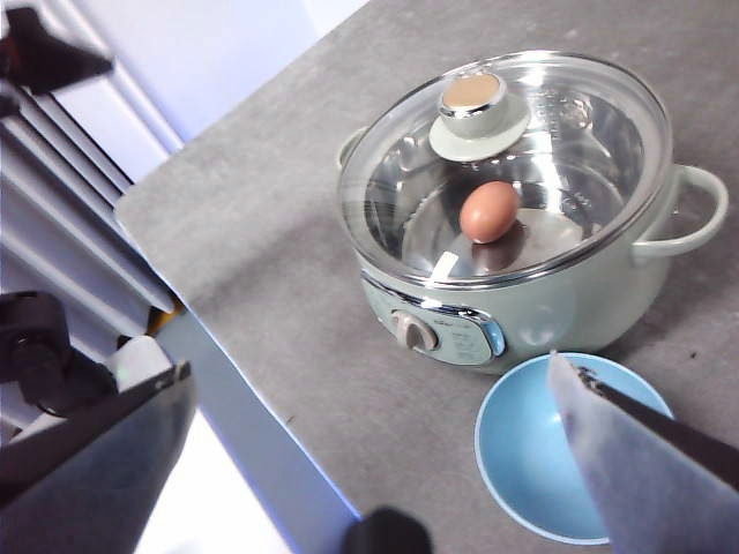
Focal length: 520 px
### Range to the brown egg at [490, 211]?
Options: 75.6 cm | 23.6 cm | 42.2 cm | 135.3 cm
42.2 cm

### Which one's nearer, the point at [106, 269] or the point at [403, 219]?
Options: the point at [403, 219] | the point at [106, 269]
the point at [403, 219]

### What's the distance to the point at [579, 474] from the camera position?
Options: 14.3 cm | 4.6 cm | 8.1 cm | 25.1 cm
8.1 cm

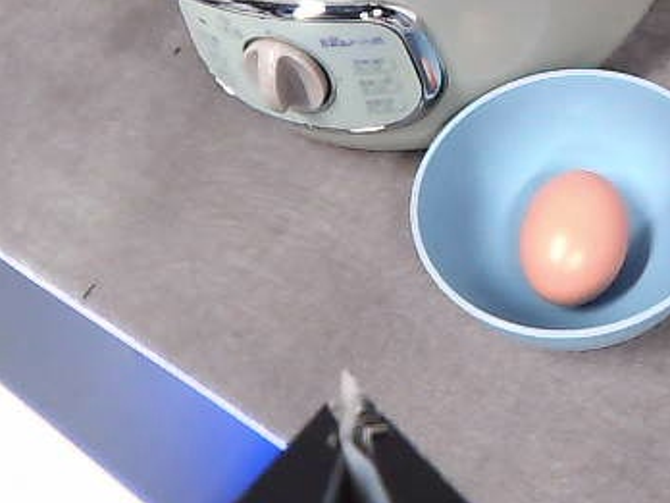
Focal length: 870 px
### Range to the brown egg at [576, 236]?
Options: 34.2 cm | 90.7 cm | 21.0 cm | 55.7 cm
34.2 cm

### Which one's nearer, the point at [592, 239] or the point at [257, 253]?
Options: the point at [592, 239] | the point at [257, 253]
the point at [592, 239]

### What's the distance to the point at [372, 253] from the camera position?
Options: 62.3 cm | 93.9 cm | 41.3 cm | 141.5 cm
41.3 cm

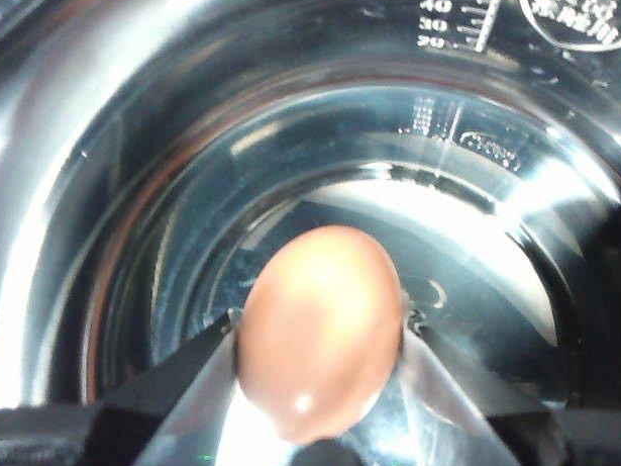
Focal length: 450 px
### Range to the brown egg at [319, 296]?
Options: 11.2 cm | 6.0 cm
11.2 cm

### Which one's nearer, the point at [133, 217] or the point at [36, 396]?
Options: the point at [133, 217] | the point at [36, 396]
the point at [36, 396]

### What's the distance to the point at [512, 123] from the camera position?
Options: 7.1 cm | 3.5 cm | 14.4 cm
14.4 cm

